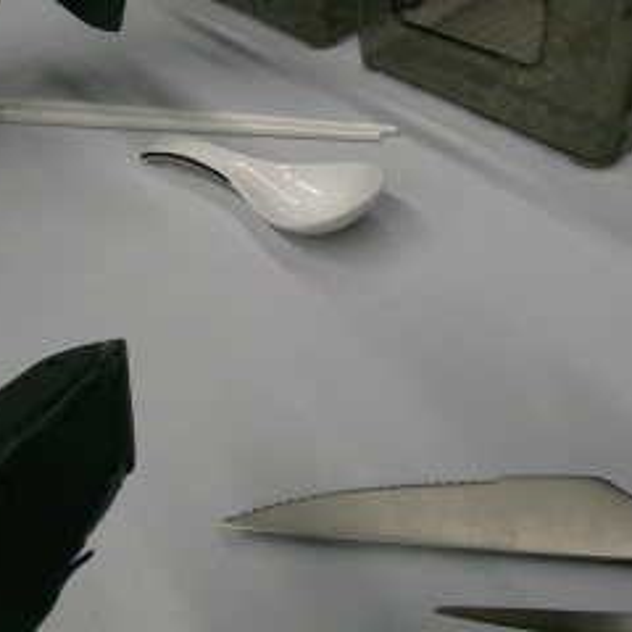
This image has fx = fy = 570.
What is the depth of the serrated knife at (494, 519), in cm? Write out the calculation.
Real size ≈ 1.8 cm
Edge pixels: (493, 551), (496, 480)
Size in pixels = √((496 - 493)² + (551 - 480)²) = 71 px
Distance from the camera = focal length · real size / size in pixels = 570 · 1.8 / 71 = 14.5 cm
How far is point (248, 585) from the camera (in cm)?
14.0
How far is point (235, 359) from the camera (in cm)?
18.7
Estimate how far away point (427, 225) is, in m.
0.218
